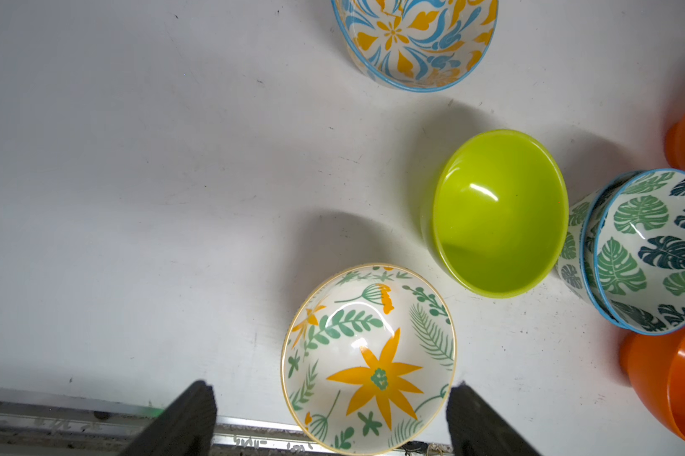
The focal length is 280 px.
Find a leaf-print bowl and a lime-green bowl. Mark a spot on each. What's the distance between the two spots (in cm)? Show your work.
Leaf-print bowl: pixel (368, 362), depth ≈ 22.9 cm
Lime-green bowl: pixel (499, 212), depth ≈ 23.8 cm
Gap across the image ≈ 16.0 cm
Depth gap = 23.8 - 22.9 = 0.9 cm
Distance = sqrt(gap across the image^2 + depth gap^2) = sqrt(16.0^2 + 0.9^2) = 16.0 cm
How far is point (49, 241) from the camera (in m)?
0.19
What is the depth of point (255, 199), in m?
0.22
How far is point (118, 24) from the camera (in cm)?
19.4
